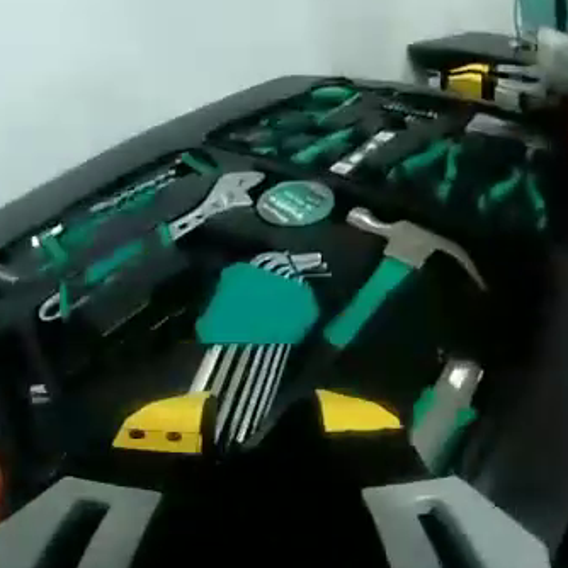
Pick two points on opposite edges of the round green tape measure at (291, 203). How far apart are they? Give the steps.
Actual span ≈ 5.4 cm
Edge pixels: (257, 203), (334, 203)
Span in pixels = 334 - 257 = 77 px
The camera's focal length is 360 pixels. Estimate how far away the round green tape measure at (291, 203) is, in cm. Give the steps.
Depth = focal length × actual span / span in pixels = 360 × 5.4 / 77 = 25.2 cm
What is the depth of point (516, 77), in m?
0.34
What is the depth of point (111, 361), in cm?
16.2
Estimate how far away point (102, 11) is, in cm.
47.8
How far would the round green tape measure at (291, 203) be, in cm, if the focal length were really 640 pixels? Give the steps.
Depth = focal length × actual span / span in pixels = 640 × 5.4 / 77 = 44.9 cm
